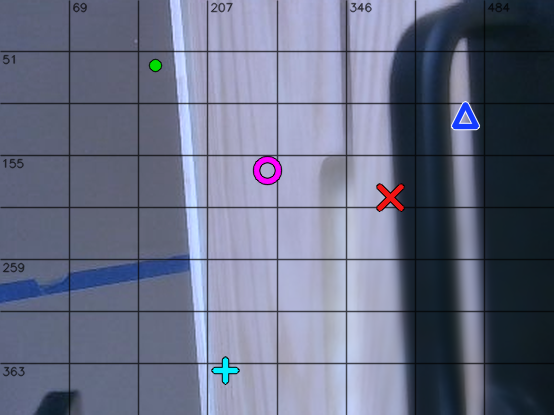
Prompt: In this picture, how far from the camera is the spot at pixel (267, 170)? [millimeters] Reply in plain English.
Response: About 273 mm.

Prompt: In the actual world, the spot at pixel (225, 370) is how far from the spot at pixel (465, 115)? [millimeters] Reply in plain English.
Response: I get 215 mm.

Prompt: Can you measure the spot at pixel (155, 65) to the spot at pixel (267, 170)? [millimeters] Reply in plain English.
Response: Around 114 mm.

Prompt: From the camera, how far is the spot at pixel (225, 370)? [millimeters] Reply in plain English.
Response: It's 342 mm away.

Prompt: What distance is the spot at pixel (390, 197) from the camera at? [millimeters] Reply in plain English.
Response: 203 mm or so.

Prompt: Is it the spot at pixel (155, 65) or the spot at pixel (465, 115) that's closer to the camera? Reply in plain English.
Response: The nearer one is the spot at pixel (465, 115).

